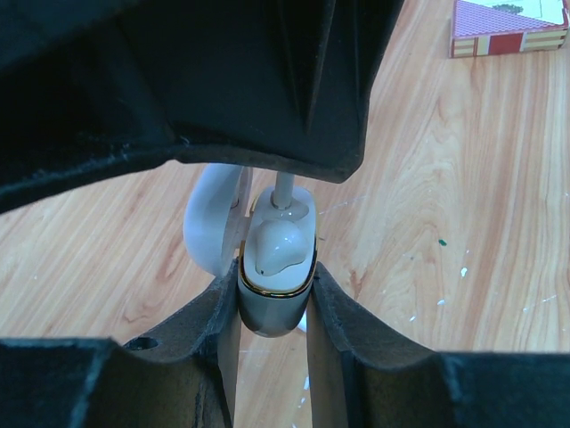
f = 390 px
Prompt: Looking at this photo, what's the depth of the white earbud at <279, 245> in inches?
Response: 4.2

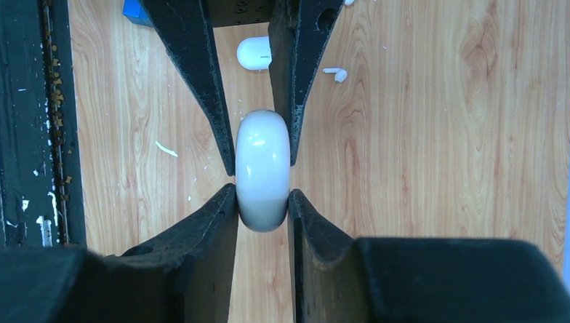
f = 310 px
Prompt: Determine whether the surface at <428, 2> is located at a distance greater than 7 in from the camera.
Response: Yes.

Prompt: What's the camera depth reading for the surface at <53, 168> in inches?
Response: 15.5

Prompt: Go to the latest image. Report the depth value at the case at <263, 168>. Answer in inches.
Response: 4.8

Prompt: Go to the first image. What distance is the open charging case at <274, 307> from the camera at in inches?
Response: 4.3

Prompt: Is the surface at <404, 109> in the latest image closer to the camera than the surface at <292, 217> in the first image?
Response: No.

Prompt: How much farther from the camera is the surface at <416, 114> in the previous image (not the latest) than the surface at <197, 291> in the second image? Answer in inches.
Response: 10.9

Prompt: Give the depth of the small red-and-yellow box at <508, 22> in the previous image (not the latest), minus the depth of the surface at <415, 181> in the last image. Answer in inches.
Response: -4.3

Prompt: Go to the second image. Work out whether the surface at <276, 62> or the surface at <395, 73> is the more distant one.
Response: surface at <395, 73>

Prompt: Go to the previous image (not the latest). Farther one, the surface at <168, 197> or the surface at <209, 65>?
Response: surface at <168, 197>

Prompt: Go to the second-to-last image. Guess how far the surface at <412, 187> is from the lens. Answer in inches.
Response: 12.0

